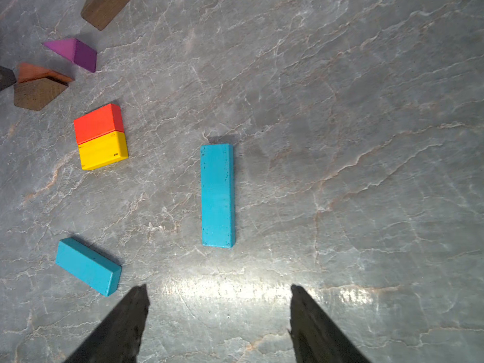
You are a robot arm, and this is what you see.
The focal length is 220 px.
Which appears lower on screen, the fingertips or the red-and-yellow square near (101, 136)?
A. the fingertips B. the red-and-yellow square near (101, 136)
A
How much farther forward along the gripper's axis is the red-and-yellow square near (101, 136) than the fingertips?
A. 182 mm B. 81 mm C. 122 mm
A
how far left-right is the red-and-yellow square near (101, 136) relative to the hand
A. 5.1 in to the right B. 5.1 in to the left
B
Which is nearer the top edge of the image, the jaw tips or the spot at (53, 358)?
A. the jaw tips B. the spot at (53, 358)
A
